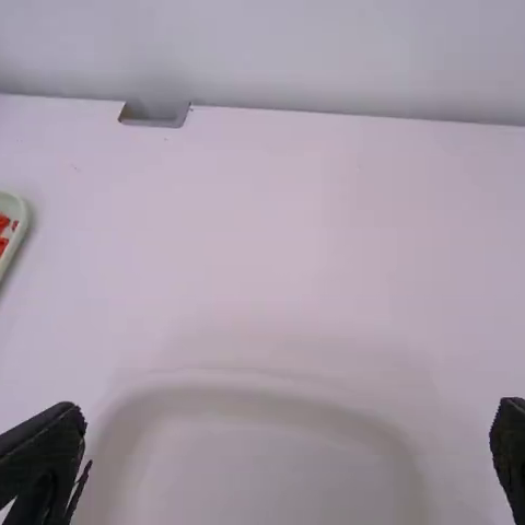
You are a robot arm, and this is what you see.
1. What's the straight-line gap from fingertip to the white dish near 265,438?
0.175 m
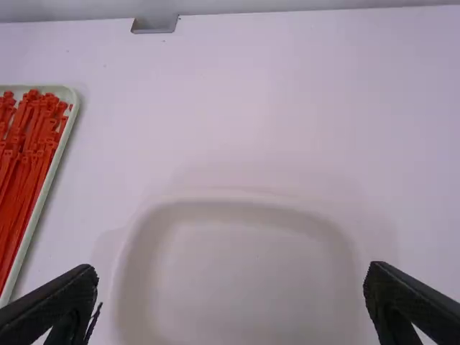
2. What's the straight-line gap from fingertip to the tray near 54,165?
0.289 m
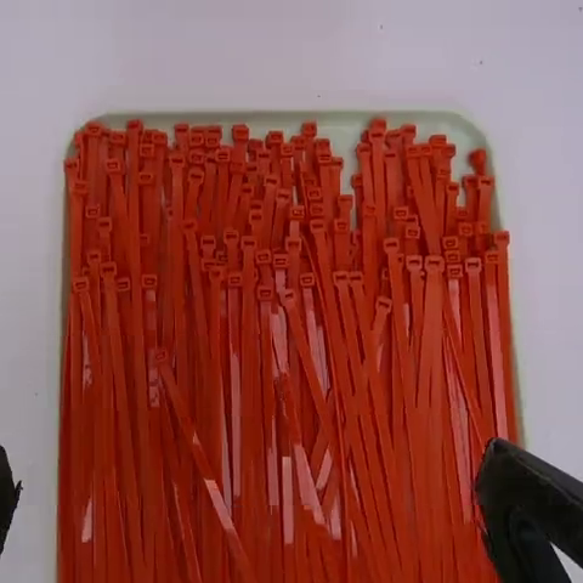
3. What's the straight-line gap from fingertip to the pale tray near 344,119?
0.258 m
